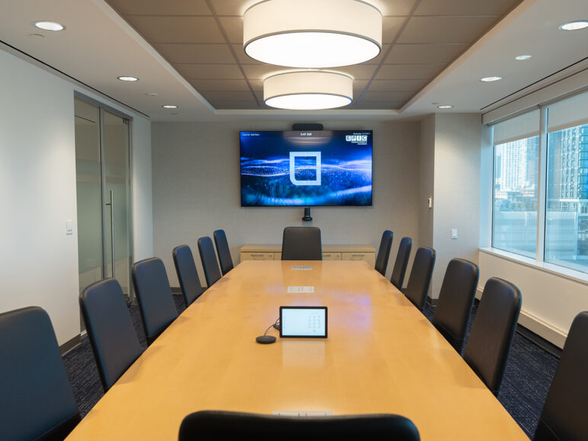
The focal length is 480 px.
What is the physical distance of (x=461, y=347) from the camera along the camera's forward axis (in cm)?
268

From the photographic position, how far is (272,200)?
7382mm

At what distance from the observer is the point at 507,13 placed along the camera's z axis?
3.20 metres

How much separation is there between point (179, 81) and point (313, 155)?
2.88 meters

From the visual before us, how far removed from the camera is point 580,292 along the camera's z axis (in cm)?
430

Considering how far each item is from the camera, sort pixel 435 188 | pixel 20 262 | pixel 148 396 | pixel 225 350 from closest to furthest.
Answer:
pixel 148 396, pixel 225 350, pixel 20 262, pixel 435 188

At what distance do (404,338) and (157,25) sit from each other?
275 cm

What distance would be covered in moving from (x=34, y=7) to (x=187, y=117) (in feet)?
13.9

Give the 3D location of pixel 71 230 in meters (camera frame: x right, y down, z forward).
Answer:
(-2.21, 0.10, 4.79)

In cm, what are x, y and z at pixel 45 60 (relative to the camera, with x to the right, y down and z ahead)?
(-207, -133, 402)

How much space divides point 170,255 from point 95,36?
4594mm

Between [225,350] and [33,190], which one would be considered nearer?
[225,350]

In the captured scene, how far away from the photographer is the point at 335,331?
251 cm

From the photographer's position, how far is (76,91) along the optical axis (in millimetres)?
5007

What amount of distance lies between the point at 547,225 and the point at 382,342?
154 inches

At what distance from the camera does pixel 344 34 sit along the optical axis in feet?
8.46

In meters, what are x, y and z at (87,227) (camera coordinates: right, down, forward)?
(-2.28, 0.07, 5.34)

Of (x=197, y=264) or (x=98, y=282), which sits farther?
(x=197, y=264)

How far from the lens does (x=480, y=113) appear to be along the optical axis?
6.55 meters

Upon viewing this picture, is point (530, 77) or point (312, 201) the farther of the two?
point (312, 201)

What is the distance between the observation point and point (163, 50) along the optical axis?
4089mm

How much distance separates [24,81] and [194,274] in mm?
2165

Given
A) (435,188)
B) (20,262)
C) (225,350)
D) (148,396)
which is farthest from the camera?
(435,188)
